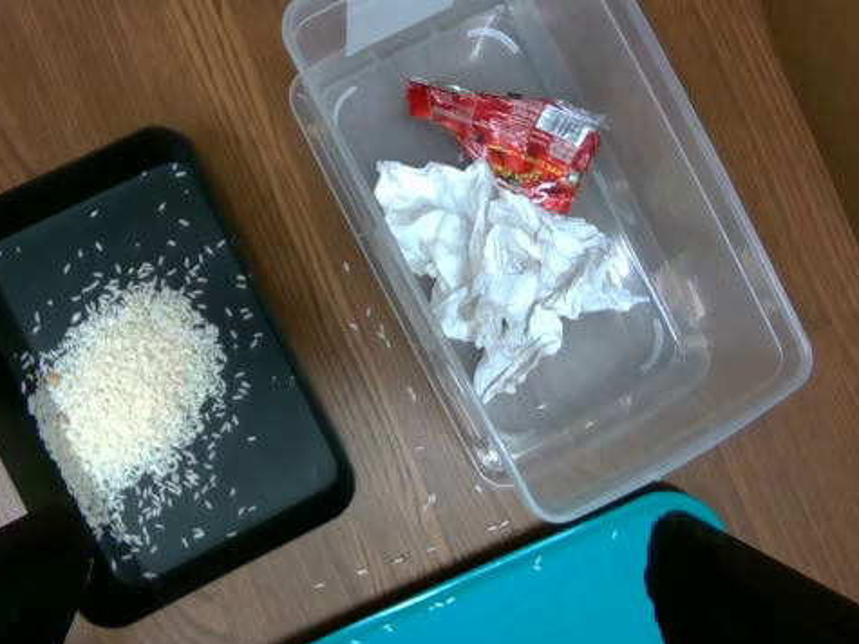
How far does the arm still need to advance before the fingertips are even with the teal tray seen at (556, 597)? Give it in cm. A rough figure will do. 22 cm
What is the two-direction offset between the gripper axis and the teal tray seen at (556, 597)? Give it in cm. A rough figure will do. right by 13 cm / down by 28 cm
